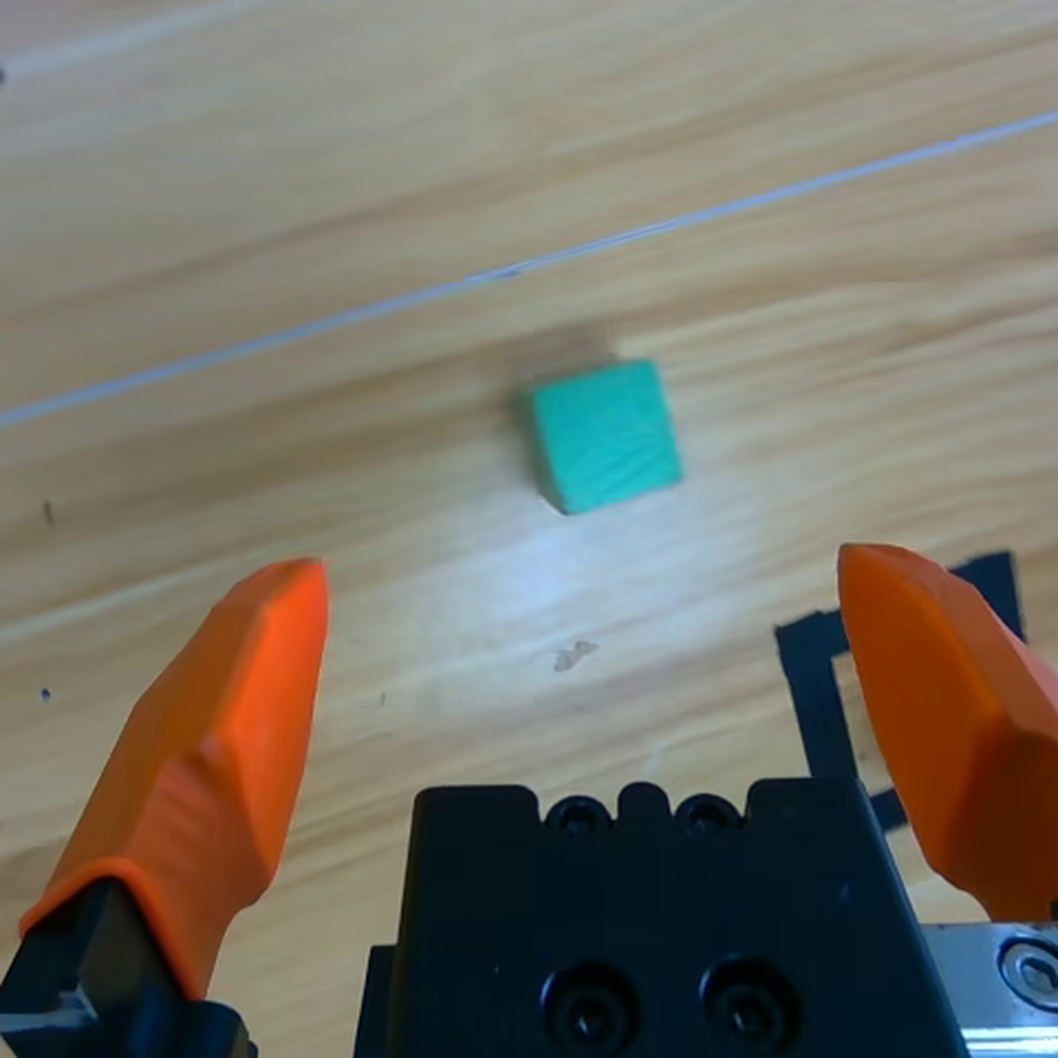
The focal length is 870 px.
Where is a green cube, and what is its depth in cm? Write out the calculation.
Position in the image: (607, 435)
Edges: (531, 455), (671, 416)
Apparent size = √((671 - 531)² + (455 - 416)²) = 145 px
Physical size ≈ 4.6 cm
Depth = focal length · physical size / apparent size = 870 · 4.6 / 145 = 27.6 cm
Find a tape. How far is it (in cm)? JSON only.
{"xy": [814, 660], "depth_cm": 33.9}
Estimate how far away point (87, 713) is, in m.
0.301
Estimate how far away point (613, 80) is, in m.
0.291
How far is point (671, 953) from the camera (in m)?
0.066
